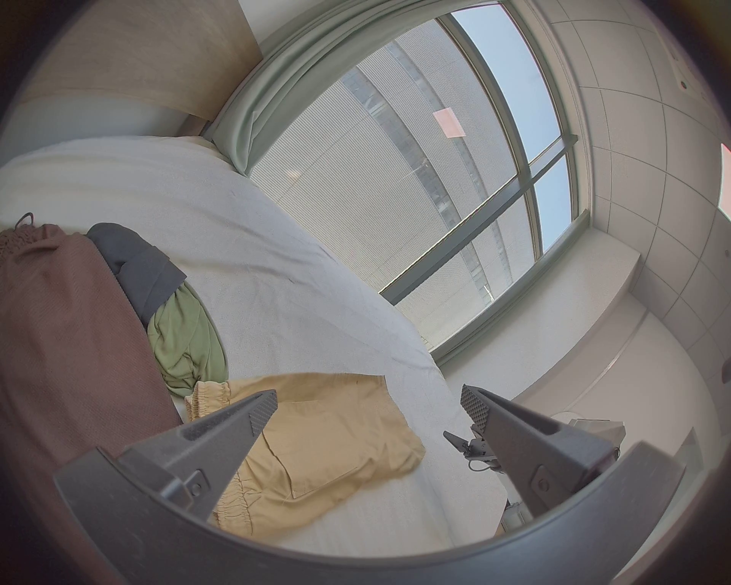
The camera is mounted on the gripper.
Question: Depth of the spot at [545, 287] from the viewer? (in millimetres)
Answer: 1603 mm

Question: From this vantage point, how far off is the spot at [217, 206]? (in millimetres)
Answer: 433 mm

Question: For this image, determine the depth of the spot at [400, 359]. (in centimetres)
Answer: 82.3 cm

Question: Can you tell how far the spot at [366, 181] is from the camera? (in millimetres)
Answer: 1074 mm

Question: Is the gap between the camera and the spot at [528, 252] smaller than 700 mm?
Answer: No

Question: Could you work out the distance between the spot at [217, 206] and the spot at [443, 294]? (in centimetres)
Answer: 166.9 cm

